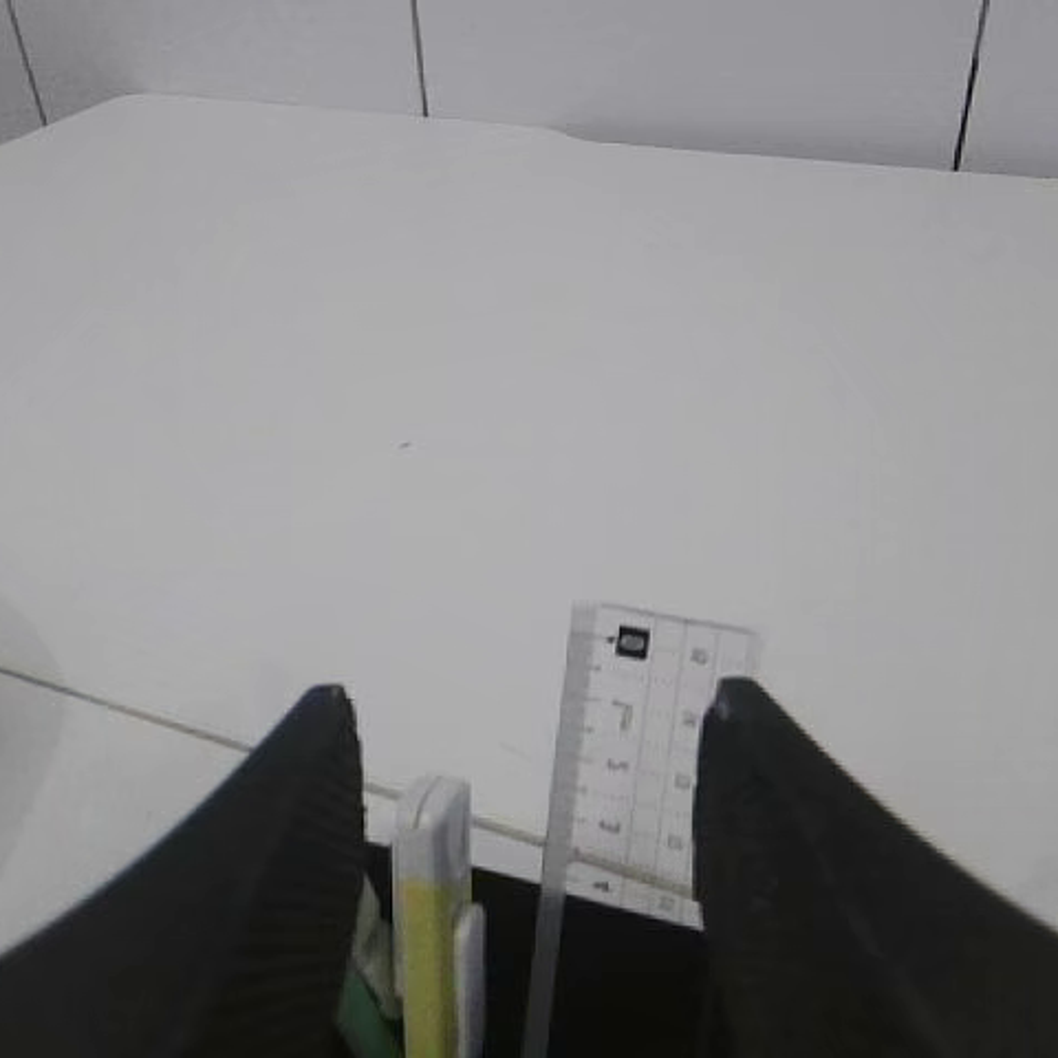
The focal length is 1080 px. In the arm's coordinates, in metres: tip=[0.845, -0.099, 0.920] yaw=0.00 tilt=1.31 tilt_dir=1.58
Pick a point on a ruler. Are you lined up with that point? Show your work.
Ruler: pixel (640, 761)
Going straight down, the gripper lands at: (545, 1046)
Error right in the image ≈ 0.017 m
Error up in the image ≈ 0.024 m
Image right, in the arm's axes = (cos(yaw), sin(yaw)) = (cos(0.00), sin(0.00)) = (1.000, 0.000)
Image up, in the arm's axes = (-sin(yaw), cos(yaw)) = (0.000, 1.000)
Move = error right * image right + error up * image up = 0.017 * (1.000, 0.000) + 0.024 * (0.000, 1.000) = (0.017, 0.024) m
New position = tip + move = (0.845, -0.099) + (0.017, 0.024) = (0.862, -0.075) m
Distance to move = sqrt(0.017^2 + 0.024^2) = 0.029 m
Lined up (within 0.02 m)? 0.029 >= 0.02, so no
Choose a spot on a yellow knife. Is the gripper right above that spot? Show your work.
Yellow knife: pixel (426, 884)
Going straight down, the gripper lands at: (545, 1046)
Error right in the image ≈ -0.017 m
Error up in the image ≈ 0.012 m
Image right, in the arm's axes = (cos(yaw), sin(yaw)) = (cos(0.00), sin(0.00)) = (1.000, 0.000)
Image up, in the arm's axes = (-sin(yaw), cos(yaw)) = (0.000, 1.000)
Move = error right * image right + error up * image up = -0.017 * (1.000, 0.000) + 0.012 * (0.000, 1.000) = (-0.017, 0.012) m
New position = tip + move = (0.845, -0.099) + (-0.017, 0.012) = (0.828, -0.087) m
Distance to move = sqrt((-0.017)^2 + 0.012^2) = 0.021 m
Lined up (within 0.02 m)? 0.021 >= 0.02, so no
